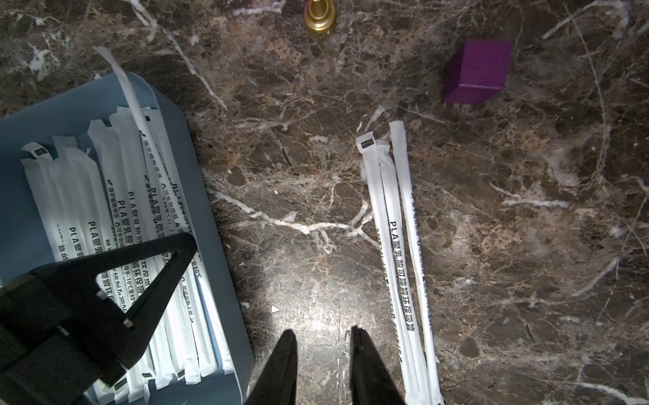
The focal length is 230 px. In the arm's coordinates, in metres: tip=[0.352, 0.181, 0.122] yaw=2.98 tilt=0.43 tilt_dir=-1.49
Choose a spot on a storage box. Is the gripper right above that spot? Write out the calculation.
Storage box: pixel (62, 115)
Going straight down, the gripper lands at: (335, 262)
Error right in the image ≈ -0.226 m
Error up in the image ≈ 0.116 m
Image right, in the arm's axes = (cos(yaw), sin(yaw)) = (cos(2.98), sin(2.98)) = (-0.987, 0.161)
Image up, in the arm's axes = (-sin(yaw), cos(yaw)) = (-0.161, -0.987)
Move = error right · image right + error up · image up = -0.226 · (-0.987, 0.161) + 0.116 · (-0.161, -0.987) = (0.204, -0.151) m
Goal = tip + move = (0.352, 0.181) + (0.204, -0.151) = (0.556, 0.030) m
Length of the move = √(0.204² + (-0.151)²) = 0.254 m
Lined up (within 0.02 m)? 0.254 ≥ 0.02, so no
